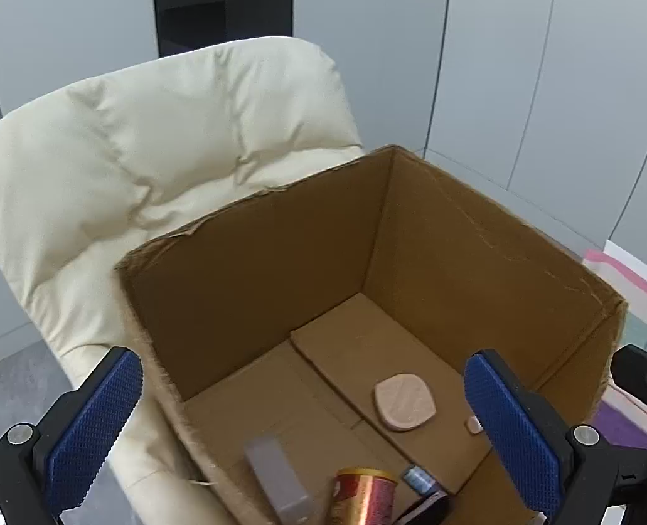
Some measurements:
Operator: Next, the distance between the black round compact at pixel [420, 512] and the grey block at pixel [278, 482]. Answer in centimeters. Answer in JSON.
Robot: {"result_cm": 13.4}
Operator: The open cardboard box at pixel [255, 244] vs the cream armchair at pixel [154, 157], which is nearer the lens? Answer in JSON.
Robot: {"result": "open cardboard box"}
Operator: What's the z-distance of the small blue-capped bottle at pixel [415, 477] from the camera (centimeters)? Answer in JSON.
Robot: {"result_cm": 32.7}
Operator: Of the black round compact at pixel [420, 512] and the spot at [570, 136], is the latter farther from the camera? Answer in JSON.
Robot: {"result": true}
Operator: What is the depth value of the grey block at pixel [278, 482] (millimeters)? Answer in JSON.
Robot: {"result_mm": 259}
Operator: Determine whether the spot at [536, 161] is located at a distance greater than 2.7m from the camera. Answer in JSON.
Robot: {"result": false}
